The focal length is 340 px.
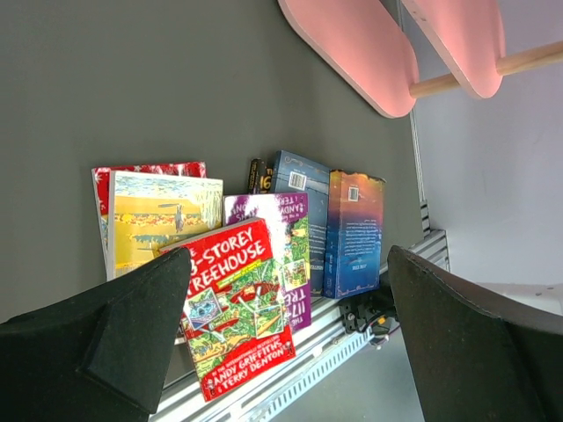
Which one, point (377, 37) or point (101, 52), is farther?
point (377, 37)

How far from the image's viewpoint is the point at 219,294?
0.41 meters

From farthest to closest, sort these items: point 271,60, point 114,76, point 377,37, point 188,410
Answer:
point 377,37, point 271,60, point 188,410, point 114,76

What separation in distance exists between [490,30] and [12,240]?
72.8 centimetres

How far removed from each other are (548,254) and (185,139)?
2.552 ft

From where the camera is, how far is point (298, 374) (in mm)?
575

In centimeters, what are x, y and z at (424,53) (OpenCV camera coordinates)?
(31.0, -35.5, 76.4)

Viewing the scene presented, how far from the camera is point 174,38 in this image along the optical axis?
0.43 meters

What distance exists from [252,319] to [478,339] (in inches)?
15.04

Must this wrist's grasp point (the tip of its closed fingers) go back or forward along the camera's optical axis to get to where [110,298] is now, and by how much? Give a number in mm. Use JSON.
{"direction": "back", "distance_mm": 59}

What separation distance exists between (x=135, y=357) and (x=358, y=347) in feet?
2.12

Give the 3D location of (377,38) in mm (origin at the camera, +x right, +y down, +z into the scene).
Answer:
(172, -324, 638)

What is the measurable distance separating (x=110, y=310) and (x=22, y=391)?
0.084 feet

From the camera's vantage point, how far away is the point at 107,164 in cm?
38.7

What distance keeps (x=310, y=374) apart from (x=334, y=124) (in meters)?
0.44

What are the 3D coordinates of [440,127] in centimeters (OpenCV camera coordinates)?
(36.0, -19.5, 79.8)

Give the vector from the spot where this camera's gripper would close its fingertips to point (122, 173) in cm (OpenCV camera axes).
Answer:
(-17.0, -5.8, 20.6)

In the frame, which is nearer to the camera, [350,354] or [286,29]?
[286,29]

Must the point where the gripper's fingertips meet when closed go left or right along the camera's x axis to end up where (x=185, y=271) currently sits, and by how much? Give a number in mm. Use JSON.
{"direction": "left", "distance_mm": 43}

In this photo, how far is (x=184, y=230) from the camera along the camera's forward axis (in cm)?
40.1

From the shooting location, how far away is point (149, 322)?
10.8cm

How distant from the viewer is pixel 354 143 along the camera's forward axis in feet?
2.13

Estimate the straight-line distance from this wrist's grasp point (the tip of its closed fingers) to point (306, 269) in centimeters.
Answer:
35.5

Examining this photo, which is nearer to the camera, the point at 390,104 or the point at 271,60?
the point at 271,60

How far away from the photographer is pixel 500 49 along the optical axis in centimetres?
58.8

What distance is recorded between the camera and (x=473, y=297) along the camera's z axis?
0.09m

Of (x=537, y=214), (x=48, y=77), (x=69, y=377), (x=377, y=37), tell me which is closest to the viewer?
(x=69, y=377)
